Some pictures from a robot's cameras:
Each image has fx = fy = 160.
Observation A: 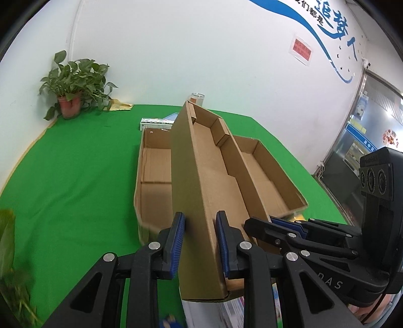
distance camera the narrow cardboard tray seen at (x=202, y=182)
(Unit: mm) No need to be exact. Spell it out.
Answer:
one hundred twenty-three millimetres
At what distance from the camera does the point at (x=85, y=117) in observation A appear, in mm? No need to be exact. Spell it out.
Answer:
six hundred thirty-five millimetres
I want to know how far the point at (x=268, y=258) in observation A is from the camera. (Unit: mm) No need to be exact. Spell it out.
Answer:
sixty-eight millimetres
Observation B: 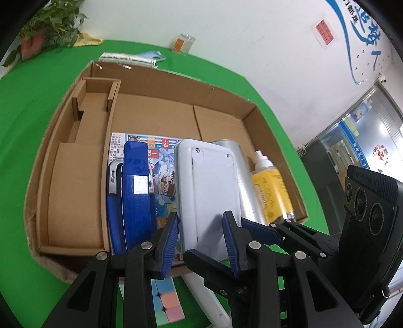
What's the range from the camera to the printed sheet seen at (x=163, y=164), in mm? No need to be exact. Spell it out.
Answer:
two hundred thirty-eight millimetres
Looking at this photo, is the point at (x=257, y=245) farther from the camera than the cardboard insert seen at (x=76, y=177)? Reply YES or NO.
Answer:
NO
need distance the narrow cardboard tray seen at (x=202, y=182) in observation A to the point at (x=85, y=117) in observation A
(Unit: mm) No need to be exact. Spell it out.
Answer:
eight hundred seventy-one millimetres
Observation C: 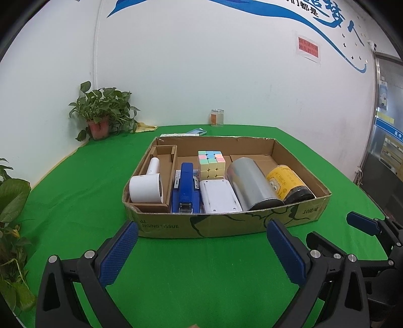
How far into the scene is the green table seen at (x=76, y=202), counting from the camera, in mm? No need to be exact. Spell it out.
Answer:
three hundred forty-one millimetres
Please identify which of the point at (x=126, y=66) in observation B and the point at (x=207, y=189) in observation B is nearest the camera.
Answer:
the point at (x=207, y=189) in observation B
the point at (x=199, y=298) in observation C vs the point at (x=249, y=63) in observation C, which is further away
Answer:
the point at (x=249, y=63) in observation C
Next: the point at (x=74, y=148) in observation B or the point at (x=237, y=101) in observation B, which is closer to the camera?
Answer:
the point at (x=74, y=148) in observation B
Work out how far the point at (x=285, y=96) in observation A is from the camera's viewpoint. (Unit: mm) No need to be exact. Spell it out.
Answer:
one thousand one hundred forty-eight millimetres
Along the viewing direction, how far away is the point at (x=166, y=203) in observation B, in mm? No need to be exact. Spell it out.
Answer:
two hundred six millimetres
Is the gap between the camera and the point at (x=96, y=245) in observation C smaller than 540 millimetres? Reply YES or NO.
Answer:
YES
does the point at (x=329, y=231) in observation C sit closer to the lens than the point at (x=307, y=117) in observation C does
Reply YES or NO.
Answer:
YES
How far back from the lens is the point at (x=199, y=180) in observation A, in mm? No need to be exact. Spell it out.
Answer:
one hundred twenty-four millimetres
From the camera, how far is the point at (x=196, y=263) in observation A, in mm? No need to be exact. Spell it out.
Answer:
ninety-eight millimetres
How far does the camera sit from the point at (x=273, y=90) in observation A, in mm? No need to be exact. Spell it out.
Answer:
one thousand seventy-six millimetres
